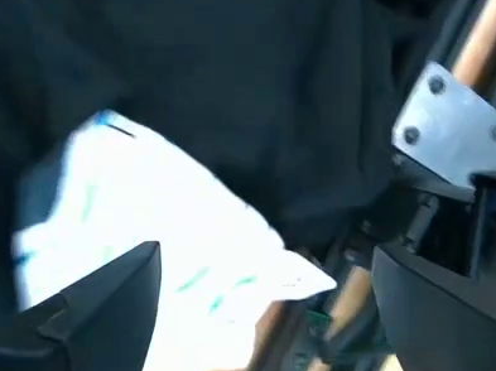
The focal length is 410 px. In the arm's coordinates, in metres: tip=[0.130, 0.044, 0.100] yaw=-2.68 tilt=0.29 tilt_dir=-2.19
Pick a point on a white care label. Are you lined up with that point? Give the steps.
White care label: pixel (165, 197)
Where the gripper would land: (225, 206)
Error right in the picture ~ -0.023 m
Error up in the picture ~ 0.006 m
Picture right, in the arm's axes = (cos(yaw), sin(yaw)) = (cos(-2.68), sin(-2.68)) = (-0.895, -0.445)
Picture up, in the arm's axes = (-sin(yaw), cos(yaw)) = (0.445, -0.895)
Move = error right * picture right + error up * picture up = -0.023 * (-0.895, -0.445) + 0.006 * (0.445, -0.895) = (0.023, 0.005) m
Target = tip + move = (0.130, 0.044) + (0.023, 0.005) = (0.153, 0.049) m
Length of the move = sqrt(0.023**2 + 0.005**2) = 0.024 m
Lined up (within 0.02 m)? 0.024 >= 0.02, so no
